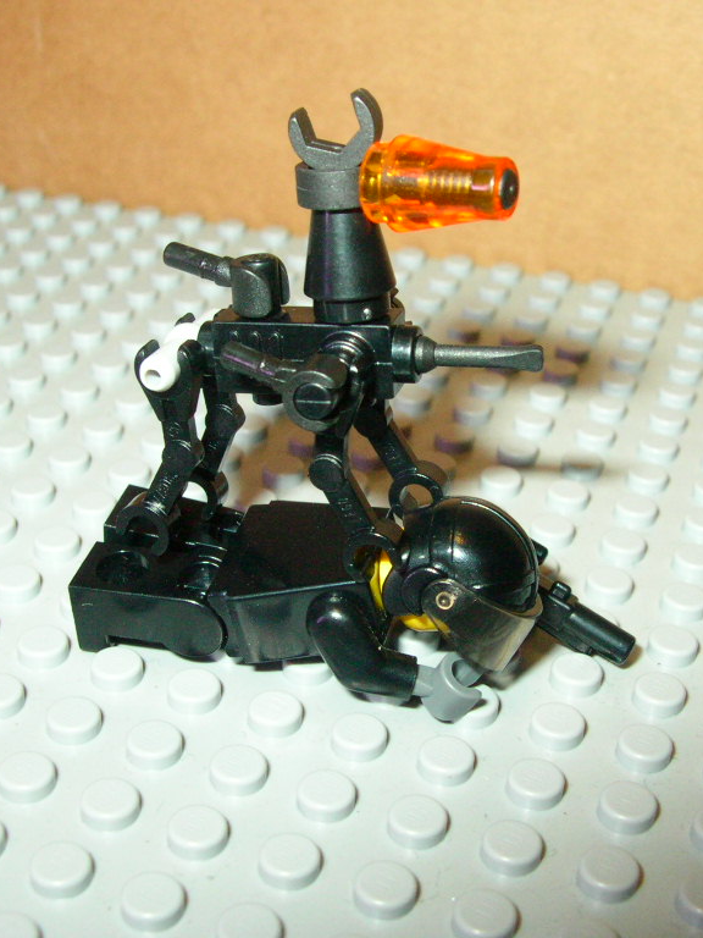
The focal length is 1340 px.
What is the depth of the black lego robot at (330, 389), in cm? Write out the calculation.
Endpoints: (354, 91), (354, 694)
Physical size ≈ 5.3 cm
Size in the image = 694 - 91 = 603 px
Depth = focal length * physical size / size in the image = 1340 * 5.3 / 603 = 11.8 cm
